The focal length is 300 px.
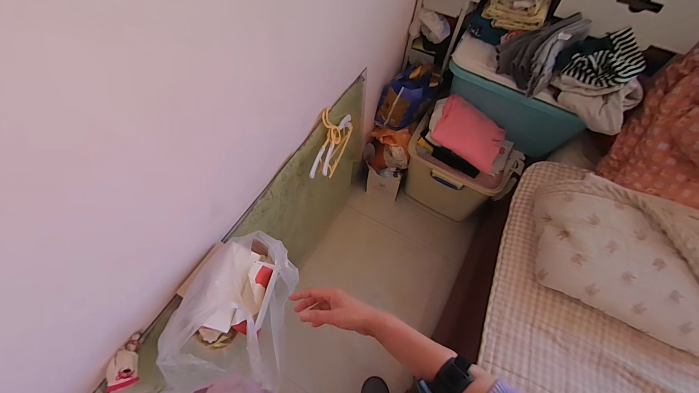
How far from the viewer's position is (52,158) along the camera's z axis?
514 millimetres

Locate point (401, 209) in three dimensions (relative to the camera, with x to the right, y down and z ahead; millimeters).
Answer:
(283, 71, 1631)

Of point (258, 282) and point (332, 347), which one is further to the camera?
point (332, 347)

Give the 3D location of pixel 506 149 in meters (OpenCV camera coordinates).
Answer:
(0.684, -0.205, 1.298)

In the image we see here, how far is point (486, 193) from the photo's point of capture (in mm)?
1283

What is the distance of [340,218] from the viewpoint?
1607mm

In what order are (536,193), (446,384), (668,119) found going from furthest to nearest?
(536,193) > (668,119) > (446,384)

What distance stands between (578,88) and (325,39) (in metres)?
0.90

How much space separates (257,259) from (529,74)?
97.3 cm

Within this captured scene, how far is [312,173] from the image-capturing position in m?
0.85

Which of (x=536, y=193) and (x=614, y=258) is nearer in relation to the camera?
(x=614, y=258)

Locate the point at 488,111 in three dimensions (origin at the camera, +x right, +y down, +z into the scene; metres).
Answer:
(0.562, -0.345, 1.211)

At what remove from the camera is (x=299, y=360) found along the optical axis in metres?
1.31

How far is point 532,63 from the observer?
920 mm

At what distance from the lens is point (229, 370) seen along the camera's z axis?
0.63m

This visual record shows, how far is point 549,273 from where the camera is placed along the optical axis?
88.8cm

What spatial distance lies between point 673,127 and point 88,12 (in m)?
1.30

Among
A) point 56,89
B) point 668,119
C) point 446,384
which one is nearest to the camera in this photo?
point 446,384

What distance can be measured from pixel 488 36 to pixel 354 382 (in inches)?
58.38

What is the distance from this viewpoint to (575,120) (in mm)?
967

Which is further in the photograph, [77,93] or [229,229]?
[229,229]

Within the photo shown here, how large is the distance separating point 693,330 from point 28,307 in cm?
163.4

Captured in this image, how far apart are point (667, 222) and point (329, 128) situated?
95.1cm
